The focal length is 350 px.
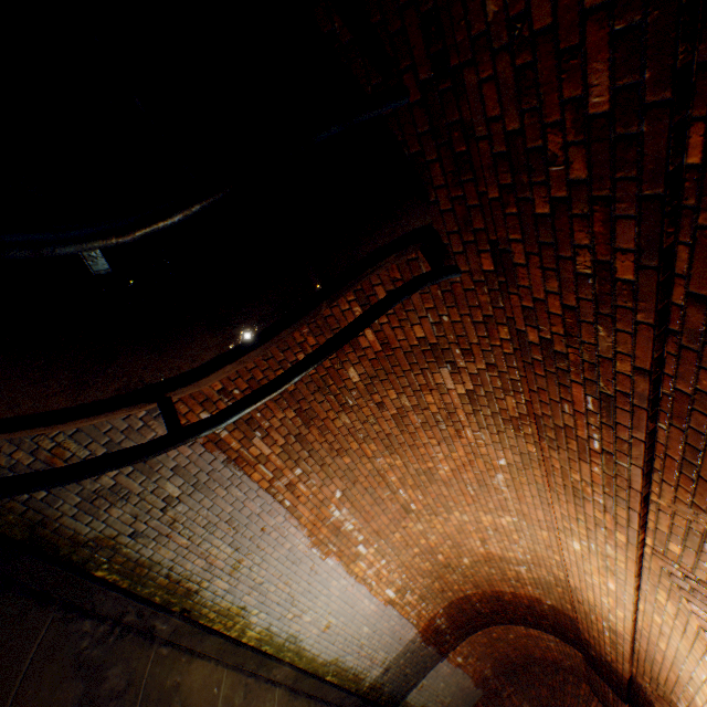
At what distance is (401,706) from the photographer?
330 inches

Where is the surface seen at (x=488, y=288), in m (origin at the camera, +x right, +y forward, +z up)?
(0.97, 2.53, 0.46)

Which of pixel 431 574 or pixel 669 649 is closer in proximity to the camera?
pixel 669 649

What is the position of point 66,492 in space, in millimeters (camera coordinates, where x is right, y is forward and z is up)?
(-2536, 3127, -1226)

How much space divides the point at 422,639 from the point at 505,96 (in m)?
9.60

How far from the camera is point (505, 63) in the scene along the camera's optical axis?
1.44 m

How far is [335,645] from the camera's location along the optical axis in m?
6.09

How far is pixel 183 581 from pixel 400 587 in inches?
158

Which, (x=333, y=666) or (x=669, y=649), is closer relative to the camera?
(x=669, y=649)

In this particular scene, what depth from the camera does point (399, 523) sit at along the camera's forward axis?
553 centimetres

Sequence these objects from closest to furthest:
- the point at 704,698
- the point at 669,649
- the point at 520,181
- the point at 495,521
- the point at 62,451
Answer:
1. the point at 520,181
2. the point at 62,451
3. the point at 704,698
4. the point at 669,649
5. the point at 495,521

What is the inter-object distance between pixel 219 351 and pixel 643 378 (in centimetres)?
231

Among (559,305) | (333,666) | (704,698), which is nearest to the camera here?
(559,305)

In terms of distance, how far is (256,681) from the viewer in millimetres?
4996

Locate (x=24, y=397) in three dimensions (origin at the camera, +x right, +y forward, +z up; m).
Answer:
(-1.48, 1.59, -0.20)

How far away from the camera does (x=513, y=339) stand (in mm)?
2721

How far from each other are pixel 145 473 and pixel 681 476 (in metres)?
4.26

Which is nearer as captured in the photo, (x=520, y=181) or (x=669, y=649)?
(x=520, y=181)

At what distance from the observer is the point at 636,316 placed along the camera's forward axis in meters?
1.69

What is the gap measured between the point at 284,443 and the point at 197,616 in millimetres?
2505

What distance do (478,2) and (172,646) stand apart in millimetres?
6041

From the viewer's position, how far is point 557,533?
4586 millimetres

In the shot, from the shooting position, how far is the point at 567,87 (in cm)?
133
